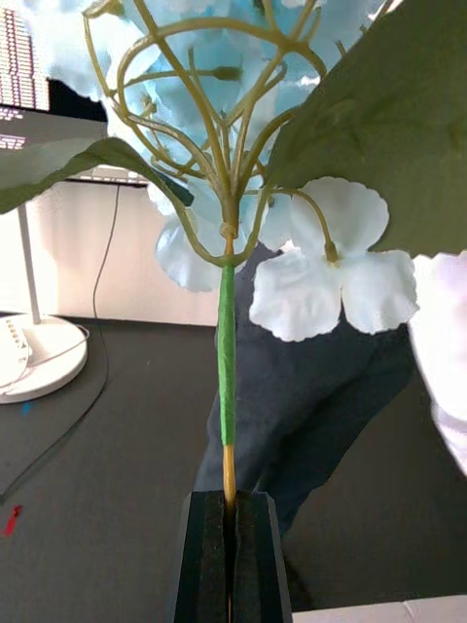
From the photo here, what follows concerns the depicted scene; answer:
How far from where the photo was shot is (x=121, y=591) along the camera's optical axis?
3.184 ft

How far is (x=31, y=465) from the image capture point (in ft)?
4.064

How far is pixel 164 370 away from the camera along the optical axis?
172.2cm

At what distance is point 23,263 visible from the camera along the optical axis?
5.336ft

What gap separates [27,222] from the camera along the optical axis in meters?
1.541

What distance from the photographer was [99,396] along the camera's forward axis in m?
1.538

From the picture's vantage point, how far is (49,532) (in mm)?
1069

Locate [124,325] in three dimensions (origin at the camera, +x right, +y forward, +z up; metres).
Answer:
(-0.556, 1.978, -0.072)

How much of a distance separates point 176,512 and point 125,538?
161mm

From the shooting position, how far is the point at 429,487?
4.546 feet

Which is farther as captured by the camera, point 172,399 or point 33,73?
point 172,399

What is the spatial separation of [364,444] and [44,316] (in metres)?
1.568

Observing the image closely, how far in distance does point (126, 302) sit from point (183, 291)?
29.3 cm

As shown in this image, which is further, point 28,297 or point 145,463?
point 28,297

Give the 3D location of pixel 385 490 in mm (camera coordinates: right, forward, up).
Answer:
(549, 1347, -636)

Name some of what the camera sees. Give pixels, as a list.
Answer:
- blue flower [234,146]

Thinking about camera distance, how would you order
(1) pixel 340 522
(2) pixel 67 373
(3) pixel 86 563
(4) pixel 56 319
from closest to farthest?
1. (3) pixel 86 563
2. (1) pixel 340 522
3. (2) pixel 67 373
4. (4) pixel 56 319

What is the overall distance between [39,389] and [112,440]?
0.370 metres
